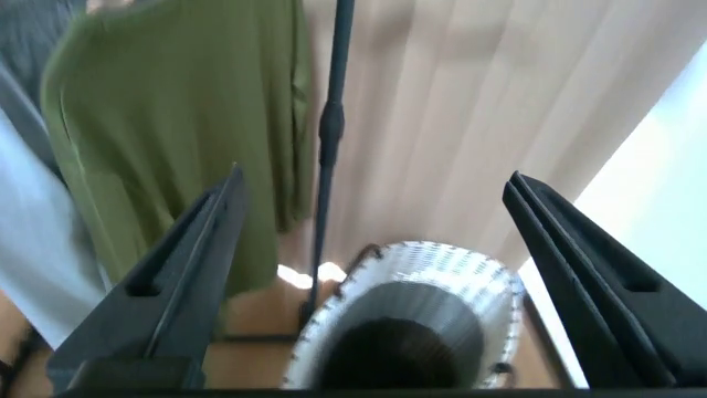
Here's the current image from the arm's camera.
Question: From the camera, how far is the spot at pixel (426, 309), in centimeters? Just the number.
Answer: 96.5

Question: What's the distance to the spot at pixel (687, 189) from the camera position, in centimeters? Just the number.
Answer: 78.5

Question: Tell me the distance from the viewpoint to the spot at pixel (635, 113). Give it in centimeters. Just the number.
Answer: 85.2

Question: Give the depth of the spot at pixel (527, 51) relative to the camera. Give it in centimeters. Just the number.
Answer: 76.1

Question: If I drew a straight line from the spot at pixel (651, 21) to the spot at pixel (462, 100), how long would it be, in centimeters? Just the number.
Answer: 40.2

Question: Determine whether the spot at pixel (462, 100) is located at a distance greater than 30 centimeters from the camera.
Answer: yes

